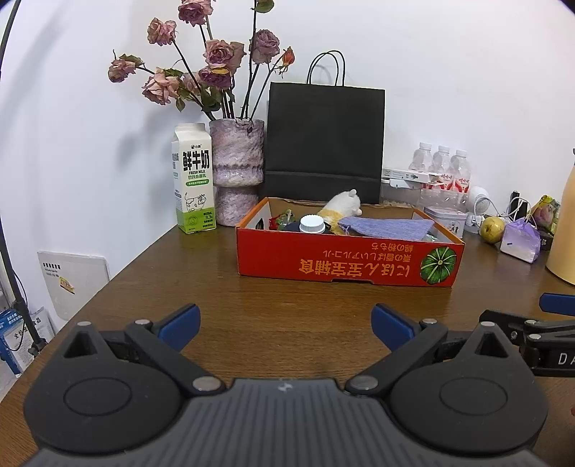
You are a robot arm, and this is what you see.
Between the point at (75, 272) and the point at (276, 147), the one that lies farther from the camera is the point at (75, 272).
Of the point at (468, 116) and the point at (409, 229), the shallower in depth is the point at (409, 229).
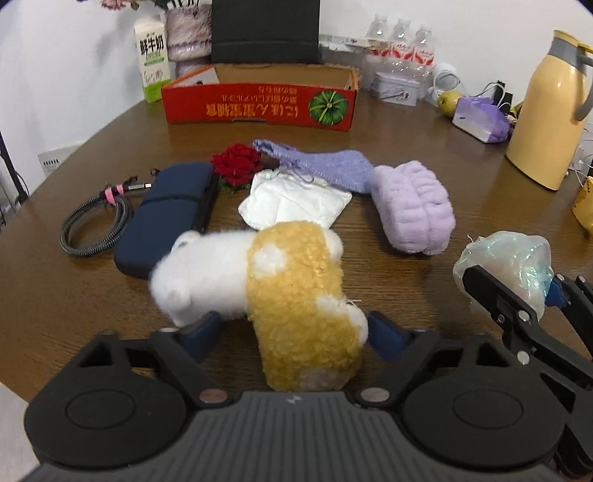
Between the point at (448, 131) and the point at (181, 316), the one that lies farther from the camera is the point at (448, 131).
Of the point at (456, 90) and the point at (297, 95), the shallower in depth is the point at (297, 95).
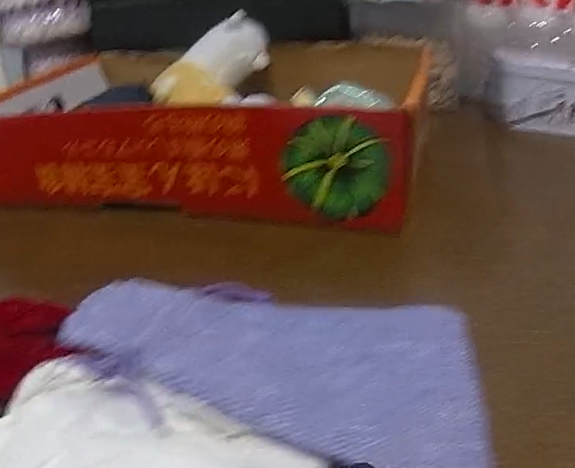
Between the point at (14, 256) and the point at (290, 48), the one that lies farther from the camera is the point at (290, 48).
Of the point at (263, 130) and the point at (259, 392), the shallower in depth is the point at (259, 392).
